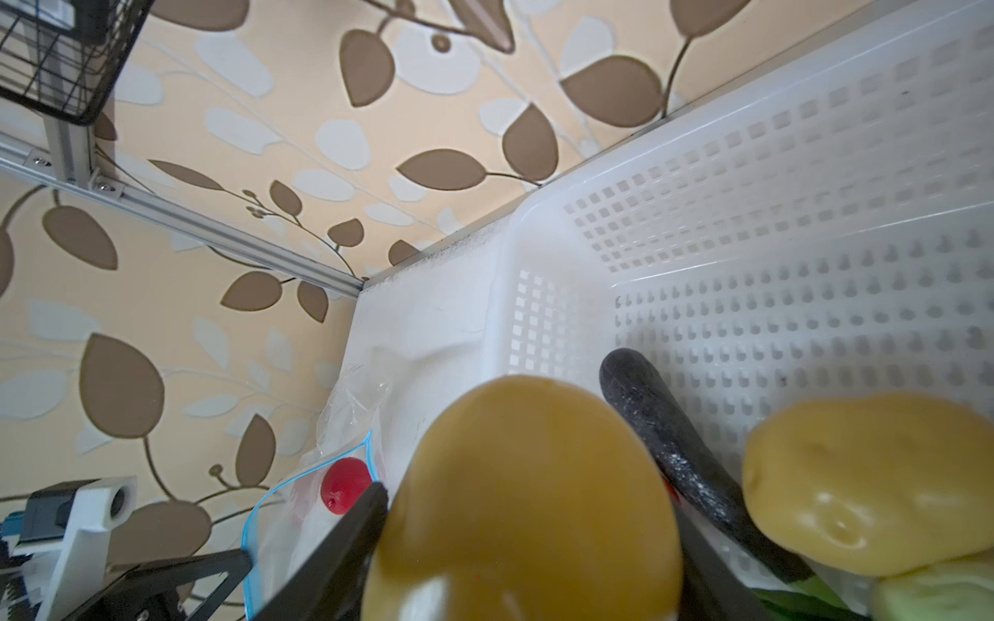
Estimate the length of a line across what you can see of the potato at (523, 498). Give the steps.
Real span: about 5.8 cm
Edges: (395, 498), (669, 498)
Span in pixels = 669 - 395 = 274 px
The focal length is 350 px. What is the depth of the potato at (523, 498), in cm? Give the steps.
Depth = focal length * real span / span in pixels = 350 * 5.8 / 274 = 7.4 cm
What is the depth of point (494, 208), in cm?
51.0
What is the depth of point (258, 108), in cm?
39.2
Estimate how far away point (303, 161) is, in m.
0.46
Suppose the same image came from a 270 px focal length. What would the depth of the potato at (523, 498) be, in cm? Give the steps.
Depth = focal length * real span / span in pixels = 270 * 5.8 / 274 = 5.7 cm
